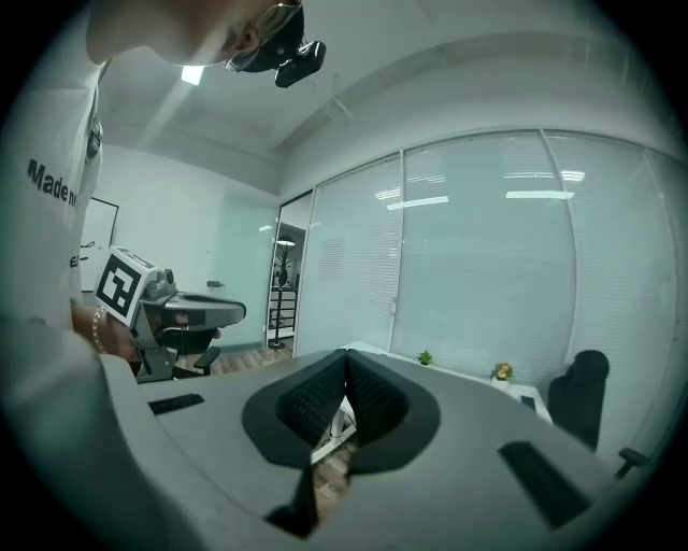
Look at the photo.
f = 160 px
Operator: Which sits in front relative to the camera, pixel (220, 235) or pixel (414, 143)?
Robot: pixel (414, 143)
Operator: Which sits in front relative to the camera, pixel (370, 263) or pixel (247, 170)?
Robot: pixel (370, 263)
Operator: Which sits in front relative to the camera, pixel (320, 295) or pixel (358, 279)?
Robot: pixel (358, 279)
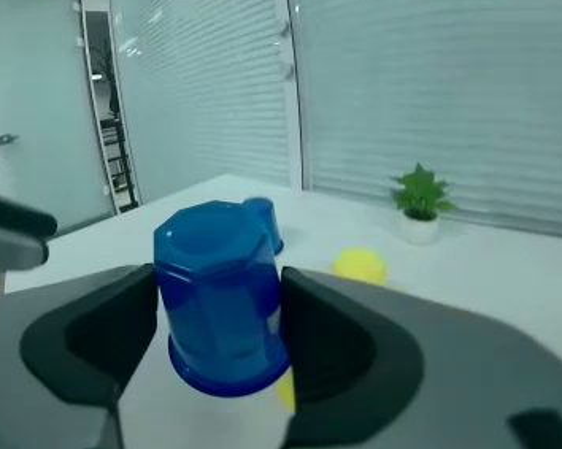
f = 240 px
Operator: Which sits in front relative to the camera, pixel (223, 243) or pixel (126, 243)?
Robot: pixel (223, 243)
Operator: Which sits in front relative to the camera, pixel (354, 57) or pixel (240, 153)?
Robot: pixel (354, 57)
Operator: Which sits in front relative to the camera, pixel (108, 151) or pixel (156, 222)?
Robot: pixel (156, 222)
